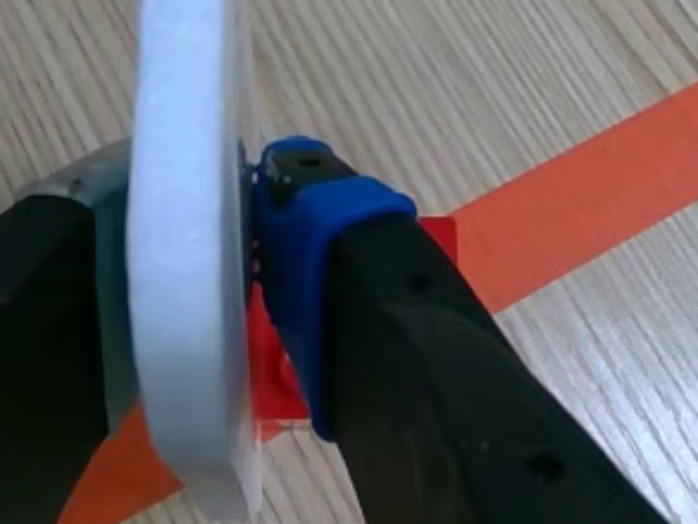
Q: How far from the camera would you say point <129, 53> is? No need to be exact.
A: 18 centimeters from the camera.
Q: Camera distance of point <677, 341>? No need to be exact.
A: Depth: 18 centimeters.
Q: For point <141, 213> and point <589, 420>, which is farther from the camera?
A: Point <589, 420> is more distant.
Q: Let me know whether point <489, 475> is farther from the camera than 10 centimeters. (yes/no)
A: No.
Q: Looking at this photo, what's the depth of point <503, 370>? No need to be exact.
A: It's roughly 8 centimeters from the lens.
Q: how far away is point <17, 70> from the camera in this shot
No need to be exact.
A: I'd say 18 centimeters.
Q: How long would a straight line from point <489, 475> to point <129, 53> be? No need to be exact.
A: About 14 centimeters, straight-line.
